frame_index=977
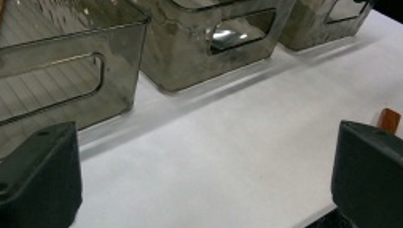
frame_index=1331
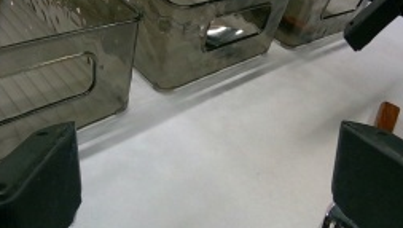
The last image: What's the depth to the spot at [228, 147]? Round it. Around 25 cm.
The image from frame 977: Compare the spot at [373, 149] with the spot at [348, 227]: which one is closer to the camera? The spot at [373, 149].
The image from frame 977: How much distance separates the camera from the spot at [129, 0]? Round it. Around 23 cm.
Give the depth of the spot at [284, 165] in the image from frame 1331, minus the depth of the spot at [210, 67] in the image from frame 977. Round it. -5 cm.
